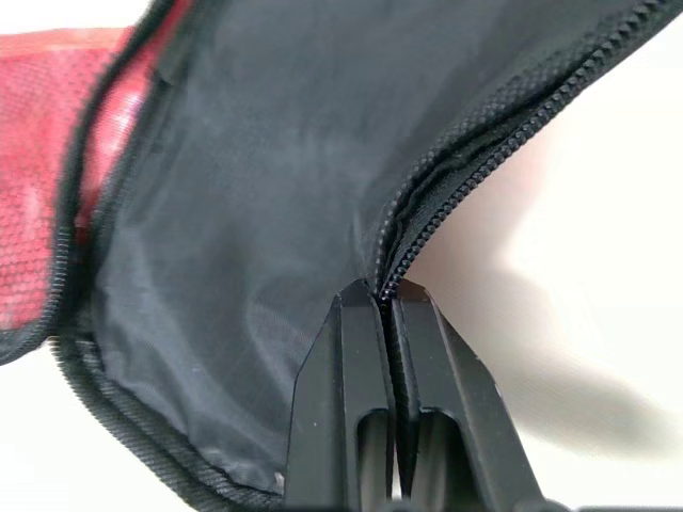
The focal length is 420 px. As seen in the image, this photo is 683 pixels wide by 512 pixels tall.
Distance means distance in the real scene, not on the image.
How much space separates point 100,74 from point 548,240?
0.504 ft

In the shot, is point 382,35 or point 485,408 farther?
point 382,35

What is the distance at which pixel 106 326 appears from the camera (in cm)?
13.4

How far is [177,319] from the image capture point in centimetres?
12.6

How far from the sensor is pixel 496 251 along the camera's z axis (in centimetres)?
11.5

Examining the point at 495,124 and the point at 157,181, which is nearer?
the point at 495,124

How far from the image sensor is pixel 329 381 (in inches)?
2.54

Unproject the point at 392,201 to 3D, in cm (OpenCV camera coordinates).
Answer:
(1.1, -1.1, 8.5)

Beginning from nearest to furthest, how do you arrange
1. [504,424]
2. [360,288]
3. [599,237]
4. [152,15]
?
[504,424], [360,288], [599,237], [152,15]

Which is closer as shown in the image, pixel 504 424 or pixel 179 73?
pixel 504 424

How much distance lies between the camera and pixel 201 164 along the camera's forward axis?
0.450 ft

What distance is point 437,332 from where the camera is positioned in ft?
0.23

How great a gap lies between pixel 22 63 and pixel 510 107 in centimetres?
19.4

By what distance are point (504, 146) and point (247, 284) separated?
79mm

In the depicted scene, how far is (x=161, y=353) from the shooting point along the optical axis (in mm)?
125

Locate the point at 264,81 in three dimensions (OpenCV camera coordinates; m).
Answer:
(-0.023, -0.057, 0.136)

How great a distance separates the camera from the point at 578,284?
0.359 feet

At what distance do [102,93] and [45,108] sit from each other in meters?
0.03

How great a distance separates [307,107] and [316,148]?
0.01 metres

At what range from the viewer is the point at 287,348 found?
0.11 m

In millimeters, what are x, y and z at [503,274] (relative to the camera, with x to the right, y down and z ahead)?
(45, 5, 113)

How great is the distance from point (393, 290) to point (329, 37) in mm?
92

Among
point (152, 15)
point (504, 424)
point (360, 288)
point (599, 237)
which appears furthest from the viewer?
point (152, 15)
